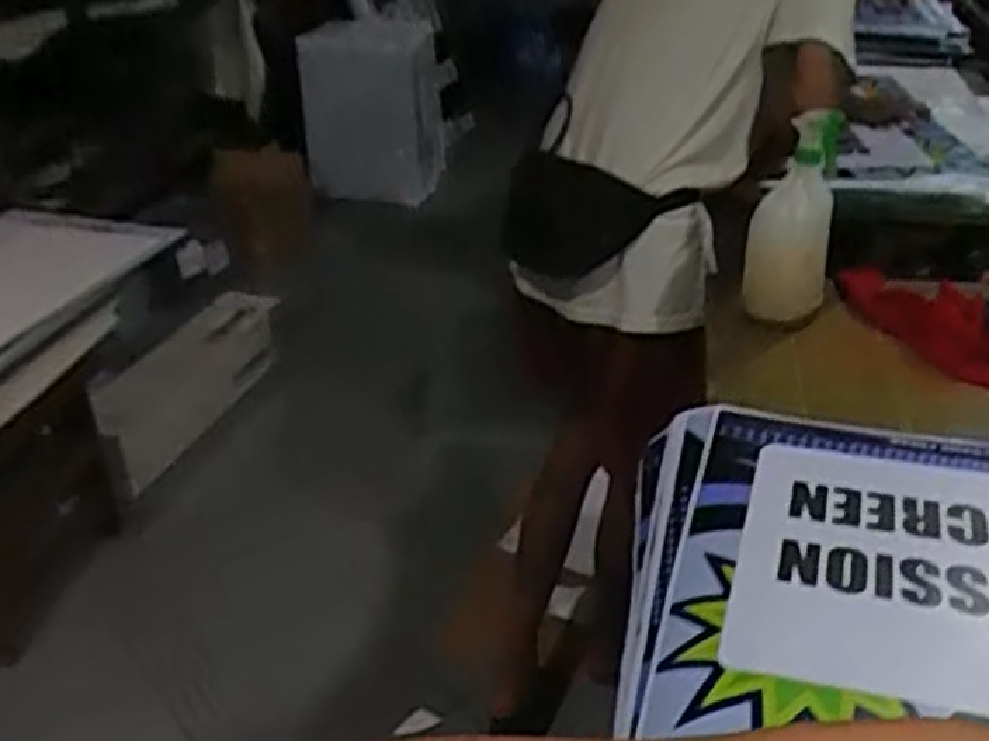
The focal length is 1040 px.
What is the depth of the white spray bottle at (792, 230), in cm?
121.0
